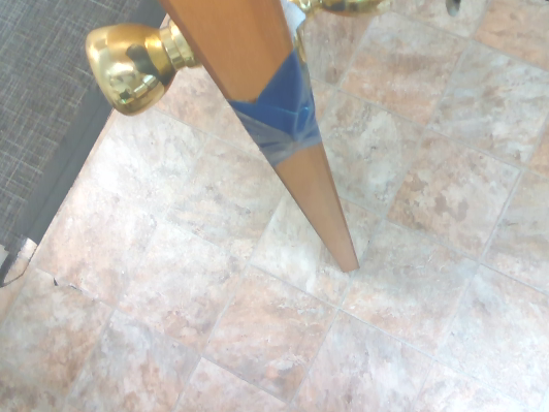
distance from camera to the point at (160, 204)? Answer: 113.6 cm
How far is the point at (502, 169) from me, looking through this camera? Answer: 107.2 cm
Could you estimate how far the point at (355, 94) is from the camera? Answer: 112.6 cm
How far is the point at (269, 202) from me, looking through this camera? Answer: 111.2 cm
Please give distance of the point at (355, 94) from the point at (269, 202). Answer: 25.1 cm
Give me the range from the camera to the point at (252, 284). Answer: 109.3 cm
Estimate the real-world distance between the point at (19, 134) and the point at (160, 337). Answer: 47.3 cm
